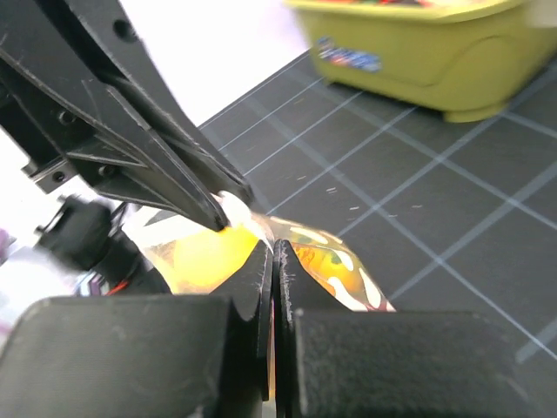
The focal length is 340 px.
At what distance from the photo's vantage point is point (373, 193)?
452 mm

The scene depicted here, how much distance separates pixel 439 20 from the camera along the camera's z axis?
35.1 cm

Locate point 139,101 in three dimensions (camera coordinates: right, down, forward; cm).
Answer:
(-5.5, -4.2, 13.2)

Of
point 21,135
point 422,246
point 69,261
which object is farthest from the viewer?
point 69,261

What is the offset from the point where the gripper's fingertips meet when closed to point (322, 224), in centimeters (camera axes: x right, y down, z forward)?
(5.9, 0.3, 30.5)

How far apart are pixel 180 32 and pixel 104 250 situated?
43.5cm

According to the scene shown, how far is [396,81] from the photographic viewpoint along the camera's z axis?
480 mm

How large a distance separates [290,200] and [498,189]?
262mm

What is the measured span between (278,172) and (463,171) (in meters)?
0.262

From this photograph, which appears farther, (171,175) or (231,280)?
(171,175)

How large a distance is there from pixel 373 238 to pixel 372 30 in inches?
10.50

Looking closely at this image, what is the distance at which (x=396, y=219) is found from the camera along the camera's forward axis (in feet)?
1.370

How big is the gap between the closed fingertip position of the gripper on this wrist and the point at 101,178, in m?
0.091

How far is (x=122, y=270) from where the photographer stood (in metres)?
0.500

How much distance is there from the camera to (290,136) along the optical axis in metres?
0.590

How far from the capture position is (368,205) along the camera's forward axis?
444mm

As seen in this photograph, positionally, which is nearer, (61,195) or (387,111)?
(61,195)

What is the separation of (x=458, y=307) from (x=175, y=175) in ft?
1.040

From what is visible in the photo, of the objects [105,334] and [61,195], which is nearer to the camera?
[105,334]

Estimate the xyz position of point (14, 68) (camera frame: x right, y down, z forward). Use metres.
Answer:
(-0.088, -0.047, 0.112)

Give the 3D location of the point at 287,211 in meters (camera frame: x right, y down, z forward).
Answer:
(0.011, 0.004, 0.491)

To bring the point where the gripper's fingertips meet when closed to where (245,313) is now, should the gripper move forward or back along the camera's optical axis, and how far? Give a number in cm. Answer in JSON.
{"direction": "back", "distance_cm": 7.8}

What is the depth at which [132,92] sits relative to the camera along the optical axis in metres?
0.131

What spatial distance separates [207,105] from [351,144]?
371mm

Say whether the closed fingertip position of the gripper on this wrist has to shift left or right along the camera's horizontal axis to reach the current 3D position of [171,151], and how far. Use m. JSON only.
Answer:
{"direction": "left", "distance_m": 0.039}

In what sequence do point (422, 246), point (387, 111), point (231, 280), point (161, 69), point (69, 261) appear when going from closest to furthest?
1. point (231, 280)
2. point (422, 246)
3. point (69, 261)
4. point (387, 111)
5. point (161, 69)

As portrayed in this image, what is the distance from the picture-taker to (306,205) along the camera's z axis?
0.483 m
